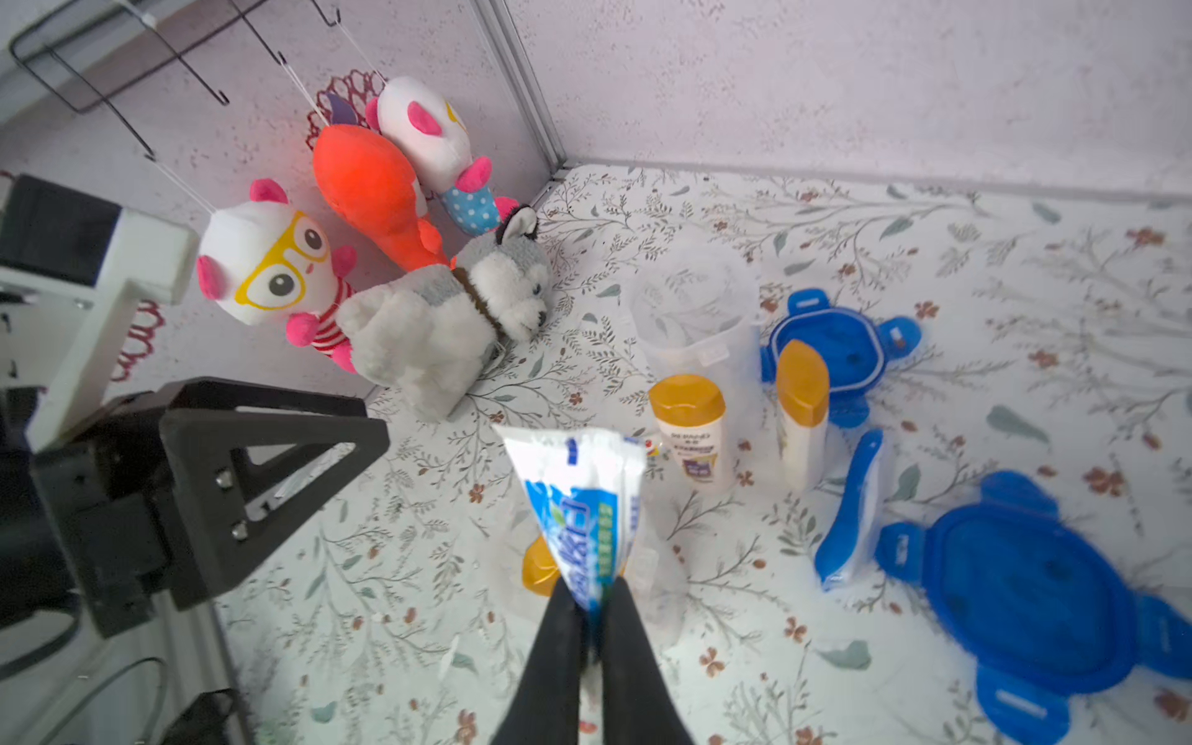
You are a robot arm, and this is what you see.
[INFO] the orange-yellow cap located at column 801, row 379 depth value: 21.8 centimeters.
[INFO] real length of the orange-yellow cap located at column 801, row 379: 4.2 centimeters.
[INFO] estimated depth of the husky plush located at column 424, row 327: 41.4 centimeters.
